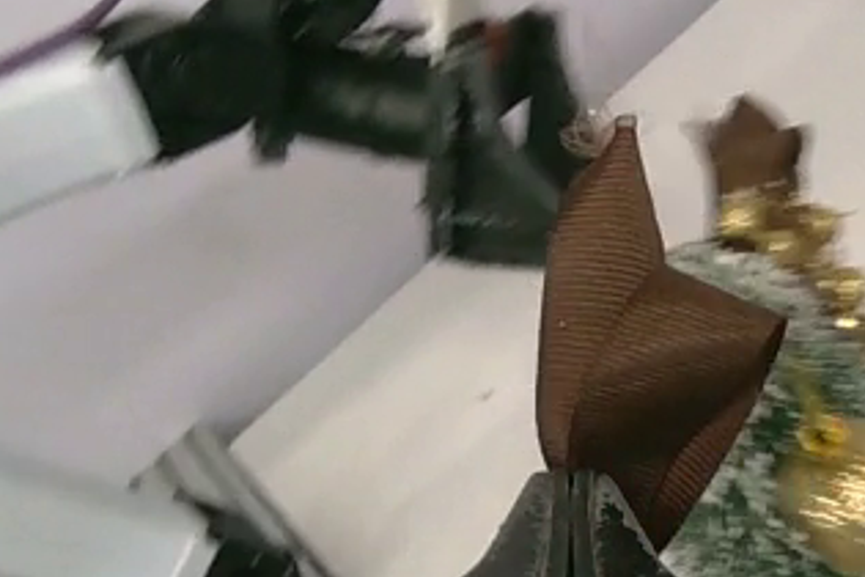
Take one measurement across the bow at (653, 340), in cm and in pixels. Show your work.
True span ≈ 3.7 cm
Edges: (548, 264), (751, 410)
Span in pixels = sqrt((751 - 548)^2 + (410 - 264)^2) = 250 px
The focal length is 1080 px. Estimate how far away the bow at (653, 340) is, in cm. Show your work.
Depth = focal length * true span / span in pixels = 1080 * 3.7 / 250 = 16.0 cm
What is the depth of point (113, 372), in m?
0.870
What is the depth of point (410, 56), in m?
0.537
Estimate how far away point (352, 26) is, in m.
0.537
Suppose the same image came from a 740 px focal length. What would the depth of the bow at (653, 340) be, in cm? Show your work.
Depth = focal length * true span / span in pixels = 740 * 3.7 / 250 = 11.0 cm
